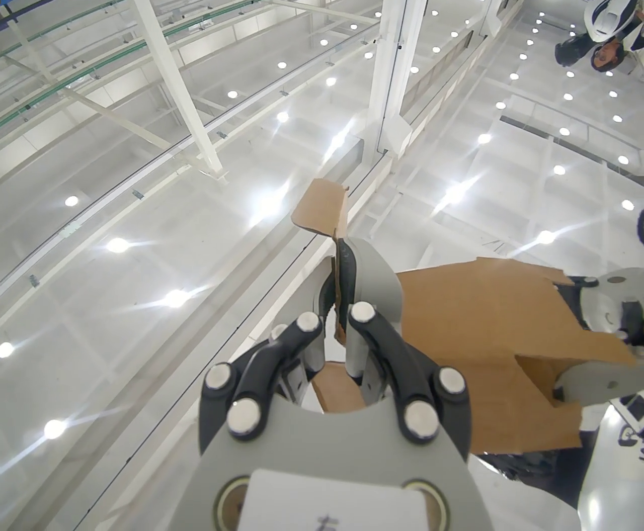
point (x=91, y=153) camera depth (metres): 3.94
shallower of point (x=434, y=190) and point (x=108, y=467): point (x=108, y=467)
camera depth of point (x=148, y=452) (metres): 2.68
